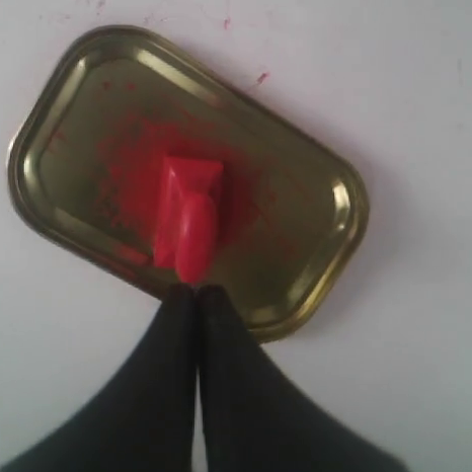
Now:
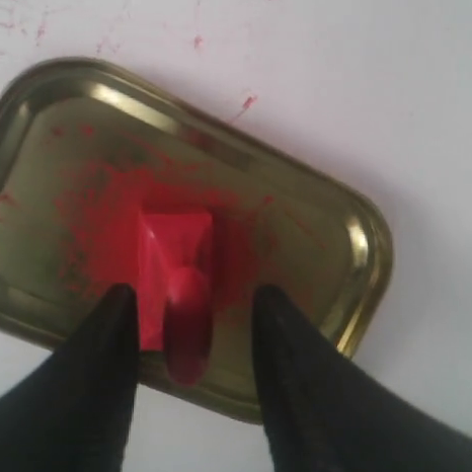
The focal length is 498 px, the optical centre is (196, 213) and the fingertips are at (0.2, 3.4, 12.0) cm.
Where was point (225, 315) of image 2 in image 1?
[224, 252]
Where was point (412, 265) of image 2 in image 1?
[385, 228]
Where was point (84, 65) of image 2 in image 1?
[133, 33]
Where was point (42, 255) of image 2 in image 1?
[83, 185]
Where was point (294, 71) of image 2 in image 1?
[304, 55]
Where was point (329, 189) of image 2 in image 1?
[322, 156]
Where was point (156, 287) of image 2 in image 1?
[174, 212]
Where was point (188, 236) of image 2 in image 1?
[203, 178]
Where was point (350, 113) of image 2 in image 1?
[348, 96]
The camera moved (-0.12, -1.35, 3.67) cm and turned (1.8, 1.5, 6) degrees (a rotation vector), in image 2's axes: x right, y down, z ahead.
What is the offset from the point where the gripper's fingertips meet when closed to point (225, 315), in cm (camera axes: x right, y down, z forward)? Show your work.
Match in image 1: (224, 252)
Lens distortion: small
Without the rotation = (224, 252) rotated by (-1.8, -1.5, -6) degrees = (216, 265)
Parallax in y = 265 - 315 = -50 px
Pixels from centre = 265 - 213 = 52 px
Depth = (focal length * move down - pixels from centre * move ahead) / parallax = (498 * (-1.35) - 52 * 3.67) / (-50) = (-672.3 - 190.84) / (-50) = -863.14 / (-50) = 17.3 cm
Right of the camera = (x - centre x) * depth / focal length = (225 - 196) * 17.3 / 498 = 1.0 cm
Down from the camera = (y - centre y) * depth / focal length = (315 - 213) * 17.3 / 498 = 3.5 cm
Offset = (right, down, depth) - fingertips = (1.0, 3.5, 17.3) - (0.2, 3.4, 12.0) = (0.8, 0.1, 5.3) cm
Between the fingers? no
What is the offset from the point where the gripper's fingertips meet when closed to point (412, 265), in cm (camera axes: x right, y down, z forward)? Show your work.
Match in image 1: (385, 228)
Lens distortion: small
Without the rotation = (385, 228) rotated by (-1.8, -1.5, -6) degrees = (372, 224)
Parallax in y = 224 - 265 = -41 px
Pixels from centre = 224 - 213 = 11 px
Depth = (focal length * move down - pixels from centre * move ahead) / parallax = (498 * (-1.35) - 11 * 3.67) / (-41) = (-672.3 - 40.37) / (-41) = -712.67 / (-41) = 17.4 cm
Right of the camera = (x - centre x) * depth / focal length = (412 - 196) * 17.4 / 498 = 7.5 cm
Down from the camera = (y - centre y) * depth / focal length = (265 - 213) * 17.4 / 498 = 1.8 cm
Offset = (right, down, depth) - fingertips = (7.5, 1.8, 17.4) - (0.2, 3.4, 12.0) = (7.3, -1.6, 5.4) cm
Between the fingers? no
